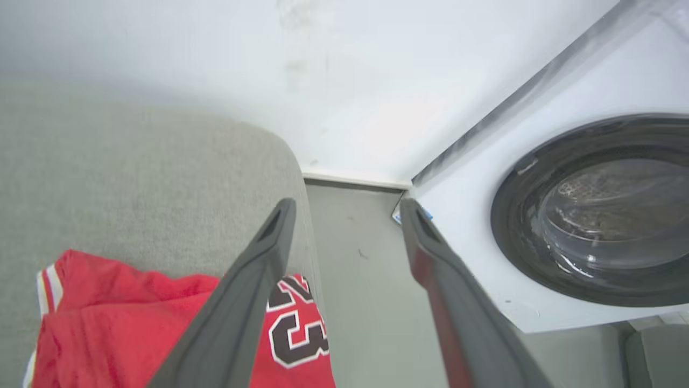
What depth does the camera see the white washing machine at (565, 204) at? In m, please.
0.570
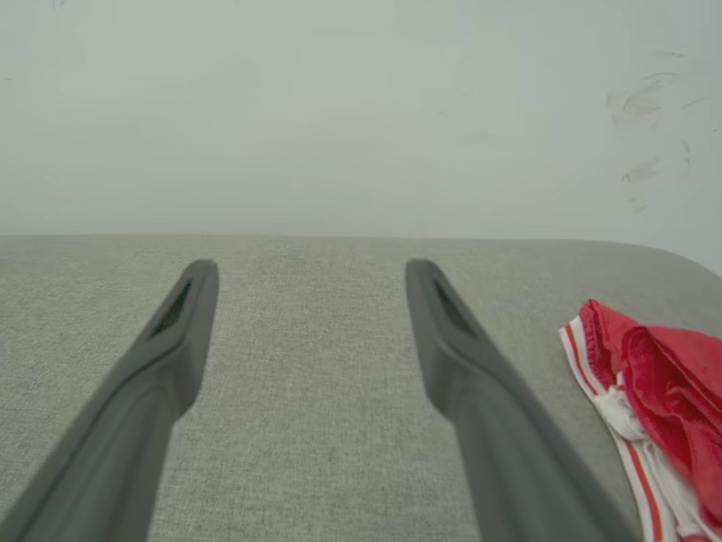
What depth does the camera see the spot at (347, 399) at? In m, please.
0.282
